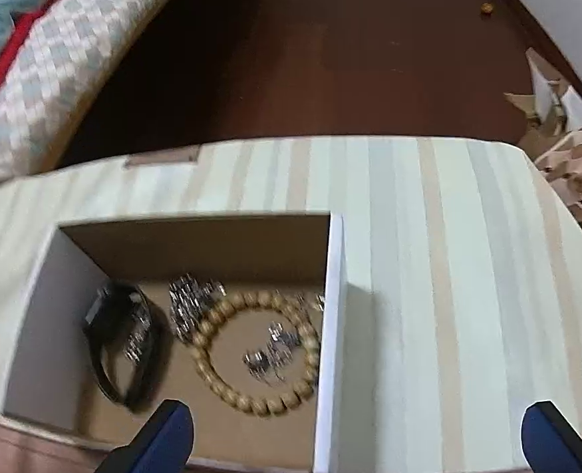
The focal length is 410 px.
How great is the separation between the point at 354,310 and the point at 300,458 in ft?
0.30

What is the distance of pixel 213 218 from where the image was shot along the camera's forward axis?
20.6 centimetres

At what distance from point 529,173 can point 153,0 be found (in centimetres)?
81.0

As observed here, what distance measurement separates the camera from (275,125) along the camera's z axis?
3.297ft

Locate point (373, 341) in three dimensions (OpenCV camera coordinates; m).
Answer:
(0.046, 0.059, 0.224)

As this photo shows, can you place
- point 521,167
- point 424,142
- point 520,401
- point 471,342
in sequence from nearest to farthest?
point 520,401 → point 471,342 → point 521,167 → point 424,142

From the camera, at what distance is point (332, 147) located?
0.31 m

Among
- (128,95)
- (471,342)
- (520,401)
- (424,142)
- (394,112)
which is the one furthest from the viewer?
(128,95)

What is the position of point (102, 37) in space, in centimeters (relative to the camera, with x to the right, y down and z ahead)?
(-32.7, -33.9, 58.2)

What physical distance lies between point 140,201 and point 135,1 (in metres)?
0.59

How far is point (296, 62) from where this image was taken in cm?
116.0

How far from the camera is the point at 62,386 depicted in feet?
0.71

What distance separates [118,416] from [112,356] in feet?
0.13

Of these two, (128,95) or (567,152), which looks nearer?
(567,152)

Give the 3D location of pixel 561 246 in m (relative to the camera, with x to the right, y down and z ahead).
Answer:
(0.178, 0.002, 0.231)

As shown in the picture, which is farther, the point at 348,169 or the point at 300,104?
the point at 300,104

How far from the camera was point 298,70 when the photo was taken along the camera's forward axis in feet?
3.72

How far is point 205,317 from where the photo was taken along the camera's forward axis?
0.799 feet

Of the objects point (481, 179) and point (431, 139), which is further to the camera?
point (431, 139)

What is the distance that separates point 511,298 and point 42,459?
0.33m

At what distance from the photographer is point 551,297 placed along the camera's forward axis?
214 millimetres

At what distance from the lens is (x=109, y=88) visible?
1270 millimetres

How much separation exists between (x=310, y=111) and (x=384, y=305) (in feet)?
2.83
